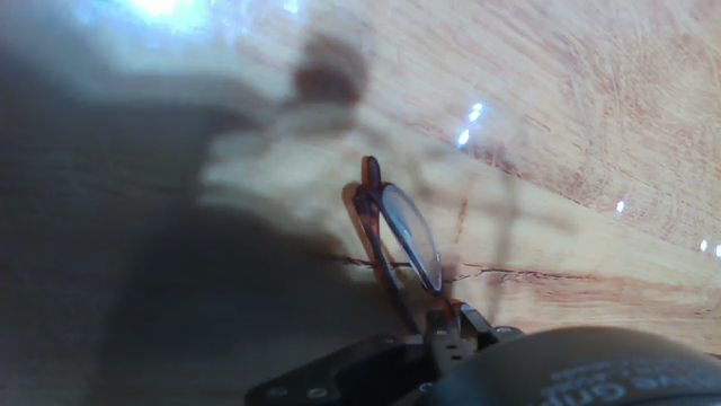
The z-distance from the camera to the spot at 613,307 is 29.2 centimeters.
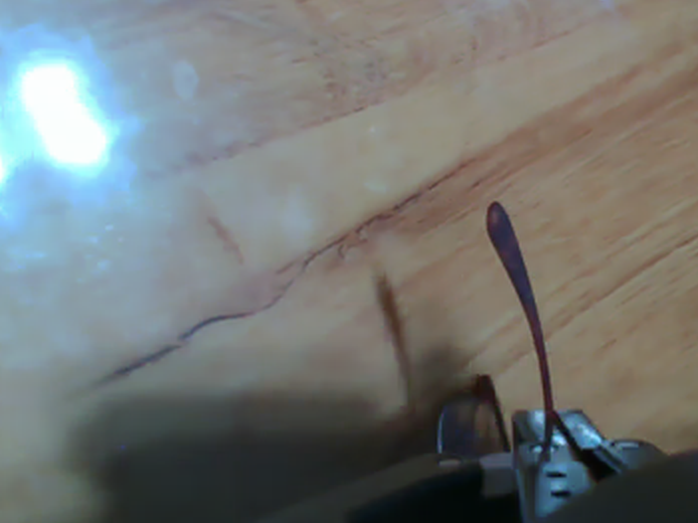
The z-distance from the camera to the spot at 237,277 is 32.1 centimeters.
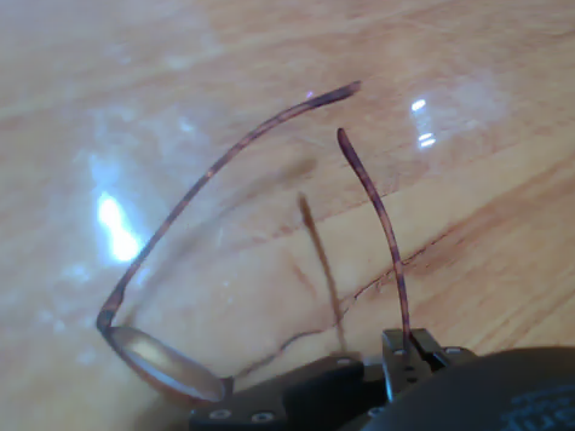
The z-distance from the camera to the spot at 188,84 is 28.6 centimeters.
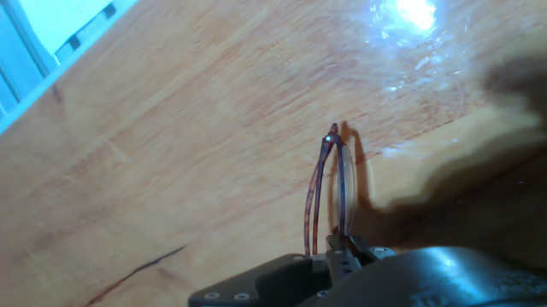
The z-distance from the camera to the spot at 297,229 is 26.5 centimeters.
